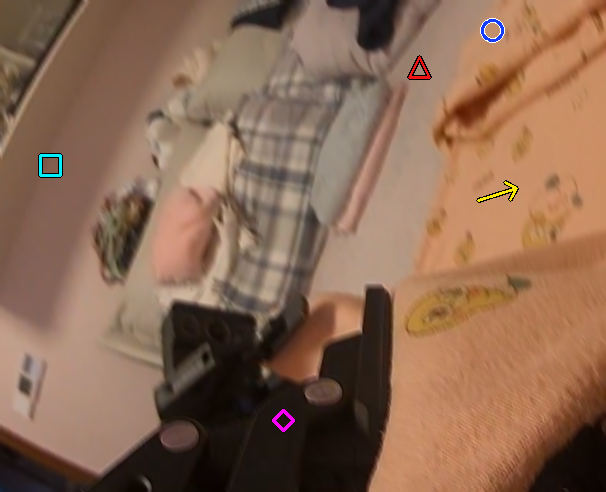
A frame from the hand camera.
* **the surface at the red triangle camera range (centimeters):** 66.0
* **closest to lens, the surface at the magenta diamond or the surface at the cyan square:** surface at the magenta diamond
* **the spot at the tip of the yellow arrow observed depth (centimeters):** 26.2
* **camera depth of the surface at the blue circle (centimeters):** 37.7
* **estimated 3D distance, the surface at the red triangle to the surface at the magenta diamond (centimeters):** 68.2
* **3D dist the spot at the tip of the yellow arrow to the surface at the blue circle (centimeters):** 21.0
